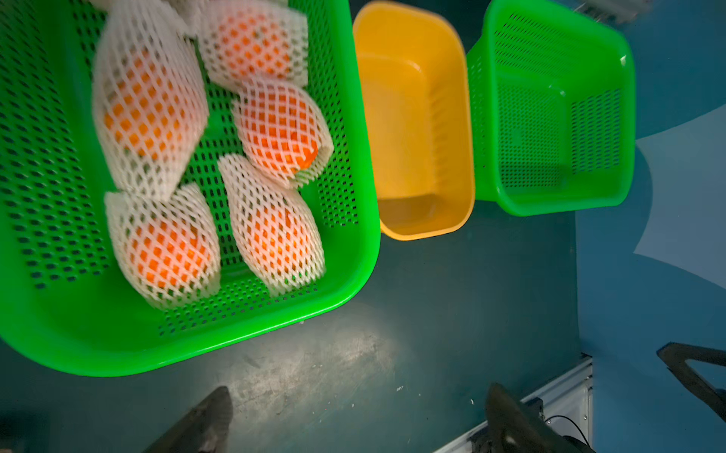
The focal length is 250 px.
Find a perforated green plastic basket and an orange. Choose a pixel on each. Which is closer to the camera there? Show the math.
Perforated green plastic basket: pixel (76, 319), depth ~ 17.8 cm
Orange: pixel (170, 255), depth ~ 20.4 cm
Comparison: 17.8 < 20.4
Closer: perforated green plastic basket
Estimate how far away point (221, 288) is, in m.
0.256
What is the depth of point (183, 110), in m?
0.202
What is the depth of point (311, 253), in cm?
25.0
